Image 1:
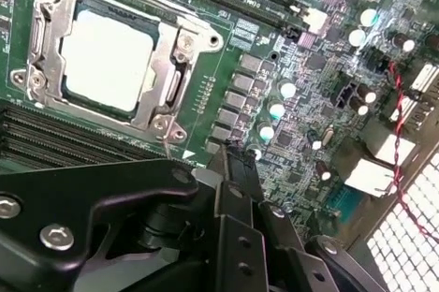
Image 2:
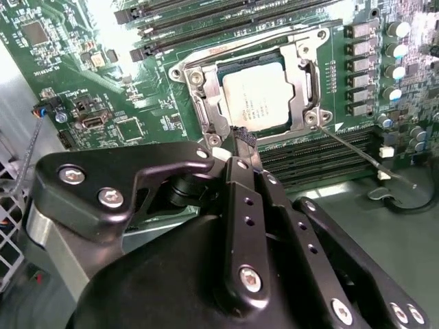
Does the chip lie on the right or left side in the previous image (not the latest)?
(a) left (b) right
a
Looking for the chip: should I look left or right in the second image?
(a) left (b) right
a
